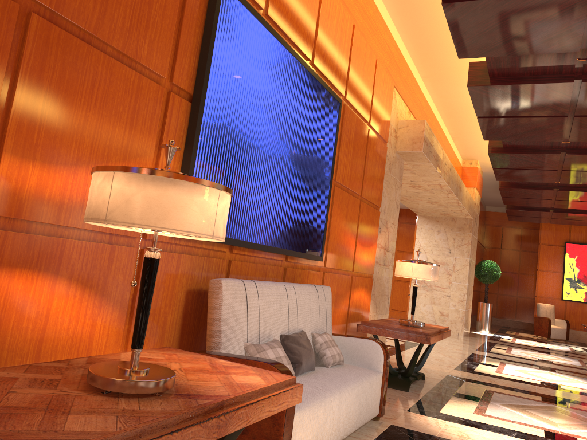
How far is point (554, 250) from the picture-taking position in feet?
50.5

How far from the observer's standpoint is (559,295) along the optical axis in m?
15.1

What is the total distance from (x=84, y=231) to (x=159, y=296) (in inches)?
23.3

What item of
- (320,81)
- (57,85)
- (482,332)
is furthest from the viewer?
(482,332)

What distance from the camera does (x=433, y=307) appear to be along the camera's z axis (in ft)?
39.5

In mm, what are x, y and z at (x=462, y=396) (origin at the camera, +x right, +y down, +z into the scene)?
(1687, 1964, 5060)

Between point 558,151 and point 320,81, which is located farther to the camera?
point 558,151

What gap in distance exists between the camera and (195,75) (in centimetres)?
274

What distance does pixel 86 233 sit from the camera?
2166 mm

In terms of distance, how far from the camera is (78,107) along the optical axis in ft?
6.78

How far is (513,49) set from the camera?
184 inches

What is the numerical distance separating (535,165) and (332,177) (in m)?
5.63

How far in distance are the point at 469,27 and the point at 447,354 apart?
558 centimetres

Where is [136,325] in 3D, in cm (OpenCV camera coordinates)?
(-50, 40, 161)

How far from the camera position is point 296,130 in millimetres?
3777

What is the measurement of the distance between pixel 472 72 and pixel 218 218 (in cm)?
486

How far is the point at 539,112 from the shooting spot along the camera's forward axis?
6.16m

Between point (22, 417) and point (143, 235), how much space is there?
4.29ft

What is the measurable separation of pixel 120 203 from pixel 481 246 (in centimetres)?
1752

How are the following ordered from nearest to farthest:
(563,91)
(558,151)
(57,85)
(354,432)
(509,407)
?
1. (57,85)
2. (354,432)
3. (509,407)
4. (563,91)
5. (558,151)

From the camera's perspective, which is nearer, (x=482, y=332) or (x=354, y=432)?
(x=354, y=432)

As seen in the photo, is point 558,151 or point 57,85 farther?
point 558,151

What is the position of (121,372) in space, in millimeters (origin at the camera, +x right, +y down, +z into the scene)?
(-529, 531, 1564)
